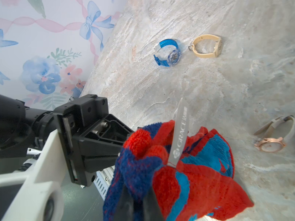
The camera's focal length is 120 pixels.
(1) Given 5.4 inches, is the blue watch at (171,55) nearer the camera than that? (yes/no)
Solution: no
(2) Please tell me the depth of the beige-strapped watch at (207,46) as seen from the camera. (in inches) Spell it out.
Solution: thirteen inches
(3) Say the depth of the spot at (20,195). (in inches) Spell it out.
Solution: three inches
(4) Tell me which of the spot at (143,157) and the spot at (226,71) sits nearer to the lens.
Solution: the spot at (143,157)
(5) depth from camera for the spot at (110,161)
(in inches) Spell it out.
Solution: six inches
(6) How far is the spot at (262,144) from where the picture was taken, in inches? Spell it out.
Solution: nine inches
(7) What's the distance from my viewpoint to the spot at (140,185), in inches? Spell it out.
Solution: three inches
